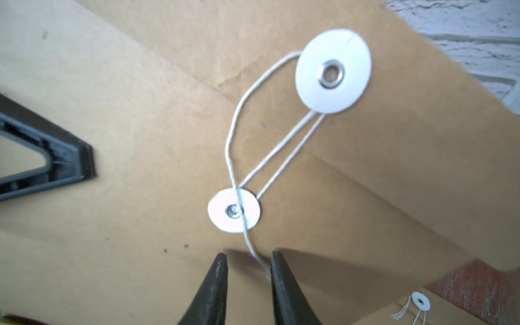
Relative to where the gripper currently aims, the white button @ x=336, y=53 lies 1 inch right and 4 inches up.
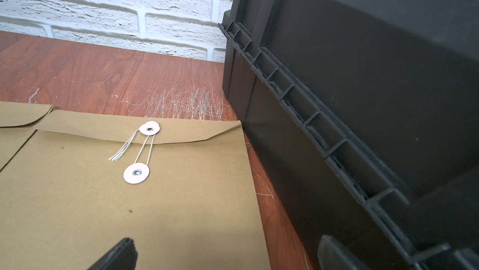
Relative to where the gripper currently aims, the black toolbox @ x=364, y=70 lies 3 inches right and 3 inches up.
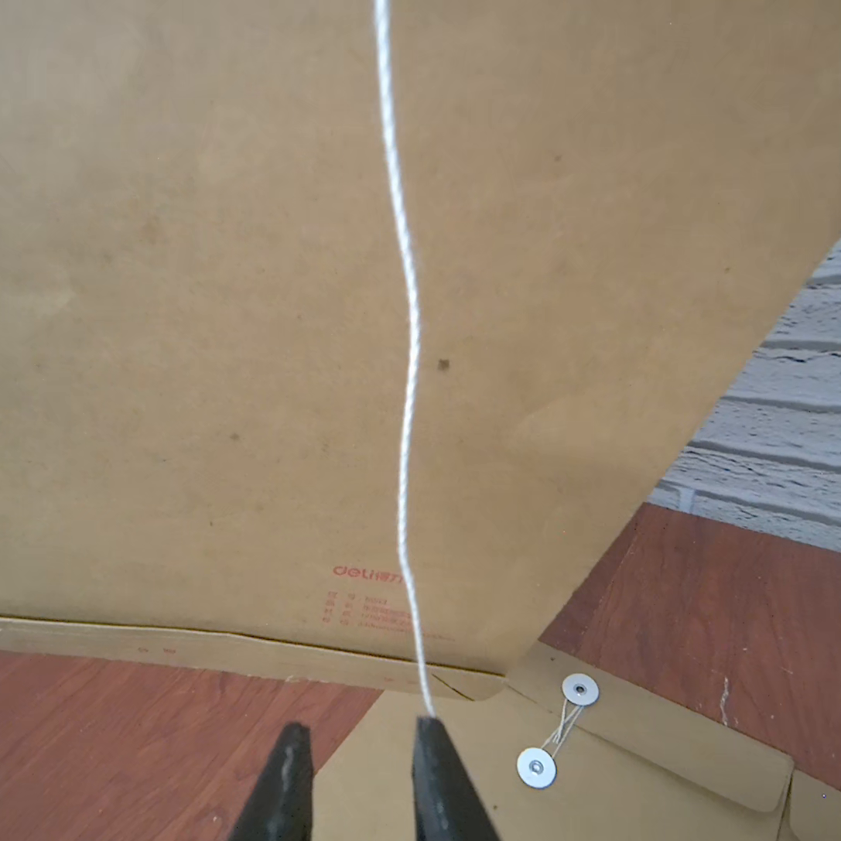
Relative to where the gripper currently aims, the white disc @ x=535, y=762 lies 4 inches right and 9 inches down.
